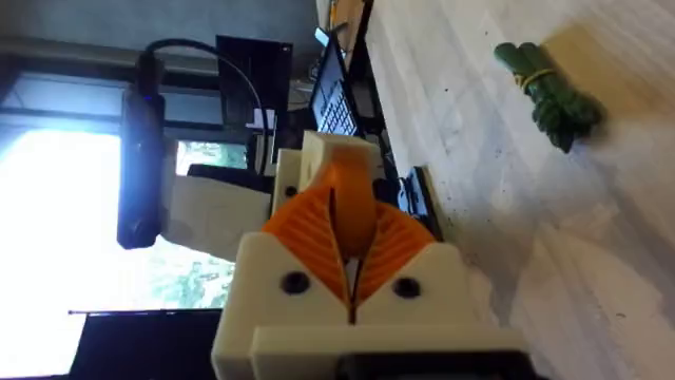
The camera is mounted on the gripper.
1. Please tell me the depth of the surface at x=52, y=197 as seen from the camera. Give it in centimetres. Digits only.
239.4
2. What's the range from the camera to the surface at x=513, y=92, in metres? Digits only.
0.332
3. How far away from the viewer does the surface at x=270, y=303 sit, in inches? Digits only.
5.3
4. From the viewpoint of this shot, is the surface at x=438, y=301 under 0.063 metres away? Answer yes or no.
No
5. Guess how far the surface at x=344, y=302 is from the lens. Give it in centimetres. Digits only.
14.4
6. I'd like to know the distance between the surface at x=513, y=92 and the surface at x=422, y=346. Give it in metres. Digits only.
0.283
